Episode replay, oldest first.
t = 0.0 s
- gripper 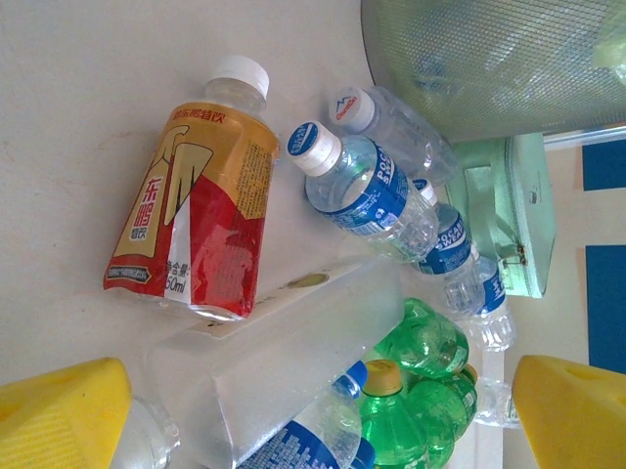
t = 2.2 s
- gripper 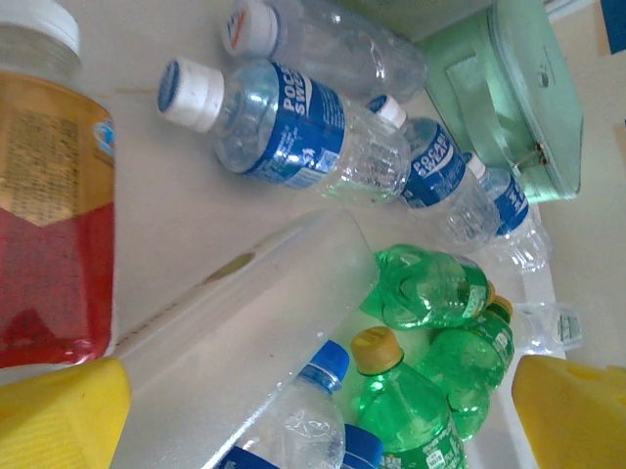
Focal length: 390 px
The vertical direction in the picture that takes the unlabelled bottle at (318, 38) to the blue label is down.
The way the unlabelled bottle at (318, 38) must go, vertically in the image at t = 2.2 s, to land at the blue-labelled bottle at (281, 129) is down.
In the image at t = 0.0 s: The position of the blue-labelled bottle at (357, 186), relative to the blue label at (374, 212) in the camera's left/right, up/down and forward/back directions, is 1.4 centimeters left, 1.7 centimeters up and 1.3 centimeters back.
